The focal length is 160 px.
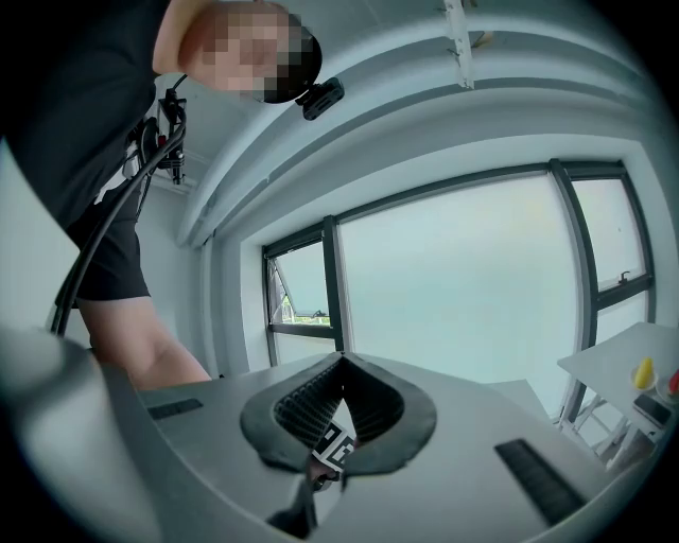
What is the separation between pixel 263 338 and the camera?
1.447 metres

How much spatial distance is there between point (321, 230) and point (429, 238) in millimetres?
773

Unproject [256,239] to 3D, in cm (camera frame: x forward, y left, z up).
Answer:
(141.3, 81.6, 30.0)

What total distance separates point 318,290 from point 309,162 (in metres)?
1.040

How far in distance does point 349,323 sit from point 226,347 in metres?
1.607

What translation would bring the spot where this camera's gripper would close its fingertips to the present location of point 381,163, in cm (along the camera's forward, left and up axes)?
(60.0, -20.7, 59.0)

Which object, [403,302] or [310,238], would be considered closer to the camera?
[403,302]

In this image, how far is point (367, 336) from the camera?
1060 millimetres

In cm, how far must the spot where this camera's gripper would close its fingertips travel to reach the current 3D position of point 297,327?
131.1

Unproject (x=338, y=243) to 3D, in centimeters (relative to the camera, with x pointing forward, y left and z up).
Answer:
(118.2, 2.0, 20.3)

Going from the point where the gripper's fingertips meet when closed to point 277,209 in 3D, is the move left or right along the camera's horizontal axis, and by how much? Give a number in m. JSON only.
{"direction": "left", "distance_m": 0.475}

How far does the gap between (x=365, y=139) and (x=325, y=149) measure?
238 millimetres

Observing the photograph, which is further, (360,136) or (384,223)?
(384,223)

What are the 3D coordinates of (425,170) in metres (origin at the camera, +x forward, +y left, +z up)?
(0.709, -0.445, 0.531)

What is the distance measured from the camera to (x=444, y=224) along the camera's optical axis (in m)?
0.839

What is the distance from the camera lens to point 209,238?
1.587 metres

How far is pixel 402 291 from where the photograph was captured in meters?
0.956

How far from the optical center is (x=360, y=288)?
110.8 centimetres

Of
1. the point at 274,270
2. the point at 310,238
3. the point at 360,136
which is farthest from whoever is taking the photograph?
the point at 274,270

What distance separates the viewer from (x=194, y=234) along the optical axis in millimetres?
1515

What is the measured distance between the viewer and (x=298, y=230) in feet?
4.512

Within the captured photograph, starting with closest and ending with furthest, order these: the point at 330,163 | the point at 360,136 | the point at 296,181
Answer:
the point at 360,136 < the point at 330,163 < the point at 296,181

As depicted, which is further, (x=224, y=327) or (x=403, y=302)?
(x=224, y=327)

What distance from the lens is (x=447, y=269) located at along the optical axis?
825mm

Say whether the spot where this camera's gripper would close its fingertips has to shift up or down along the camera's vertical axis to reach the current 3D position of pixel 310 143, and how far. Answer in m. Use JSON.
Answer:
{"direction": "up", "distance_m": 0.715}

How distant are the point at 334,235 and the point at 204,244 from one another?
1726 millimetres

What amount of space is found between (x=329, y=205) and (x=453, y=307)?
3.235 feet
